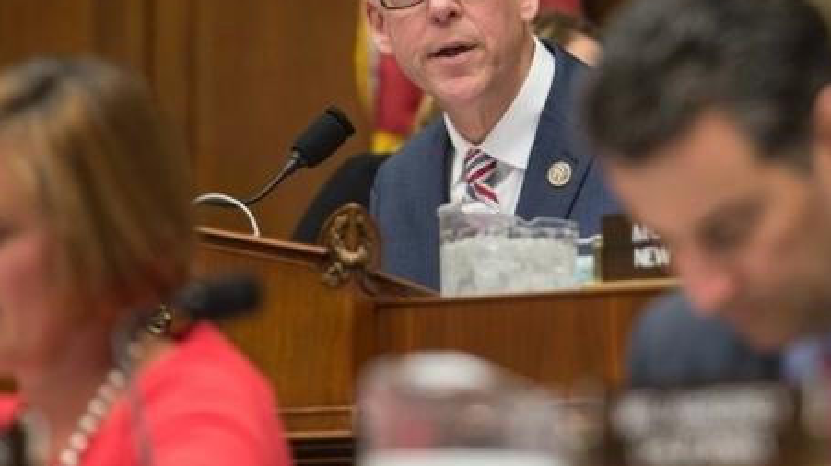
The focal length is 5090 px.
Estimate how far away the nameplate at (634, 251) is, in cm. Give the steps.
Opposite edges: (598, 258), (671, 258)
Physical span parallel to the image plane ≈ 10.8 cm
Span in the image = 671 - 598 = 73 px
Depth = focal length · physical span / span in the image = 5090 · 10.8 / 73 = 753.0 cm
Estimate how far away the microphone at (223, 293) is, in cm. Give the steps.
Opposite edges: (174, 309), (262, 287)
Physical span parallel to the image plane ≈ 9.3 cm
Span in the image = √((262 - 174)² + (309 - 287)²) = 91 px
Depth = focal length · physical span / span in the image = 5090 · 9.3 / 91 = 520.2 cm
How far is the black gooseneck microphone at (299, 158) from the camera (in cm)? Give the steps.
Opposite edges: (197, 204), (339, 108)
Physical span parallel to the image plane ≈ 29.8 cm
Span in the image = √((339 - 197)² + (204 - 108)²) = 171 px
Depth = focal length · physical span / span in the image = 5090 · 29.8 / 171 = 887.0 cm
